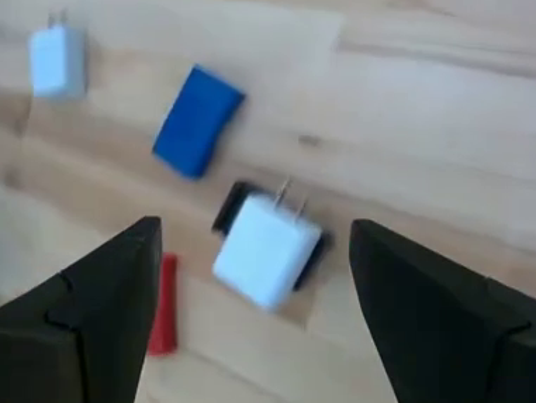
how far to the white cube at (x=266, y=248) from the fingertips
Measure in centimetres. 12.2
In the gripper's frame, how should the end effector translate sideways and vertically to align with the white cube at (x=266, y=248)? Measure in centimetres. right 1.5, then down 6.6
